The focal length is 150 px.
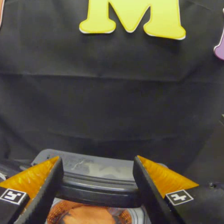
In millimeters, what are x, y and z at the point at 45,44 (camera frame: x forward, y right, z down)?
(431, -238, -275)

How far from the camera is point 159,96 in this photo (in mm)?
548

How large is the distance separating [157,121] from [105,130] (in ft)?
0.751

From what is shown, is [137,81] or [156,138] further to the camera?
[156,138]

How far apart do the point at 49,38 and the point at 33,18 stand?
12.9 centimetres

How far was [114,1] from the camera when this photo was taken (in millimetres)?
343

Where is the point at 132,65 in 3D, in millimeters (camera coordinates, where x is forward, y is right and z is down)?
(479, 72, -185)

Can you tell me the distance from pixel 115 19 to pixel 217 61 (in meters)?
0.456

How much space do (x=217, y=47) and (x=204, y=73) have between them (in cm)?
15.0

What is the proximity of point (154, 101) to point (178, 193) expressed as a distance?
514 millimetres

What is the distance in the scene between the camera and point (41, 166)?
118mm

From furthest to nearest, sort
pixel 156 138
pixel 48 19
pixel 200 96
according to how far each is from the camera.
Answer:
pixel 156 138, pixel 200 96, pixel 48 19

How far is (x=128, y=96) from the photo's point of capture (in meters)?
0.548

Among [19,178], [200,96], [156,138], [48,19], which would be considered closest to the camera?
[19,178]

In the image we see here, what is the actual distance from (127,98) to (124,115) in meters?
0.088

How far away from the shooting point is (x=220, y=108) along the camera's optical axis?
580mm

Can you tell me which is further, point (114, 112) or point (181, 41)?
point (114, 112)

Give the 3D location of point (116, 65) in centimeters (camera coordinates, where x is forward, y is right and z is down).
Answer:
(48.0, 1.7, -18.2)

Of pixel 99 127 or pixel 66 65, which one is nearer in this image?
pixel 66 65

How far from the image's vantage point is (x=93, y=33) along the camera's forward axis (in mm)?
416

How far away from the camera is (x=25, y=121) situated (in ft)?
2.030

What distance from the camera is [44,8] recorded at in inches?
13.78

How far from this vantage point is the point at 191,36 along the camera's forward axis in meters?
0.407
